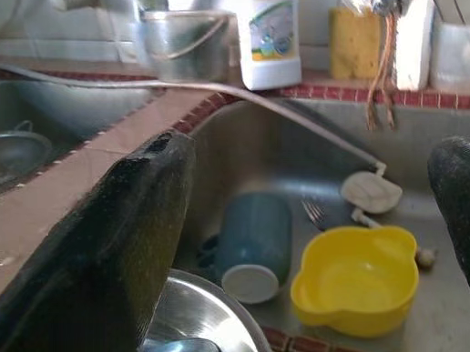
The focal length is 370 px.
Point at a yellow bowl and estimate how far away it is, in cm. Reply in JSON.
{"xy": [354, 279], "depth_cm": 36.4}
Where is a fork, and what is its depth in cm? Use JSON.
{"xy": [313, 210], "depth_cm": 49.3}
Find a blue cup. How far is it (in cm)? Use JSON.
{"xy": [254, 243], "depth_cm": 36.9}
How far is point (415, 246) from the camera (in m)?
0.367
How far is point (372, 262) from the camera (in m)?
0.374
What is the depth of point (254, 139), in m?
0.499
